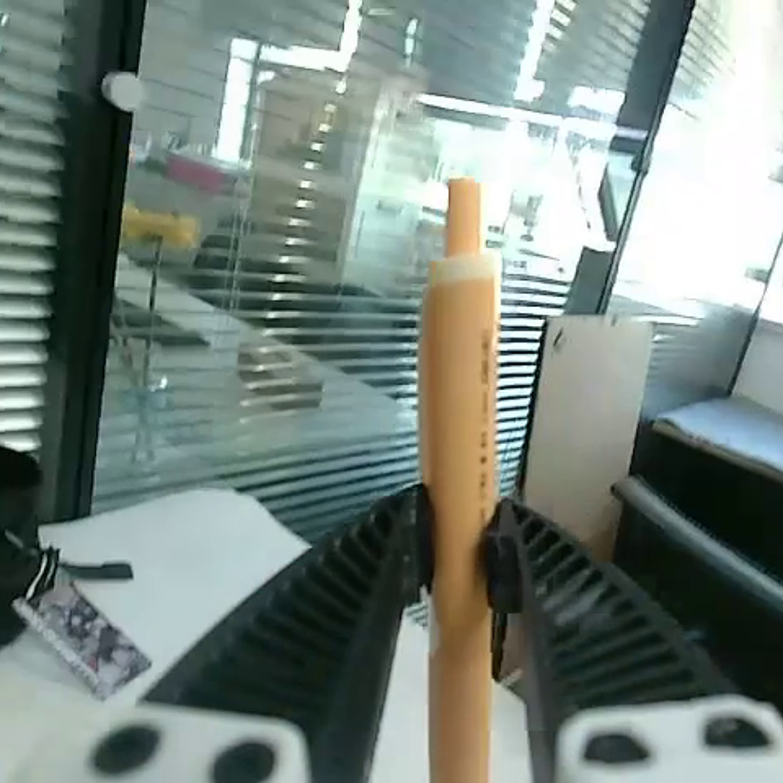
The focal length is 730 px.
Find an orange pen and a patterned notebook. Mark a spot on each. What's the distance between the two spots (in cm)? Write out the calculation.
Orange pen: at (460, 424), depth ≈ 12.0 cm
Patterned notebook: at (85, 633), depth ≈ 58.9 cm
Offset across the image ≈ 36.9 cm
Depth offset = 58.9 - 12.0 = 46.9 cm
Distance = sqrt(offset across the image^2 + depth offset^2) = sqrt(36.9^2 + 46.9^2) = 59.7 cm
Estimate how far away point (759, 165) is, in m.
1.846
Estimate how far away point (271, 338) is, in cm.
91.2
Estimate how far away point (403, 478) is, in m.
1.204
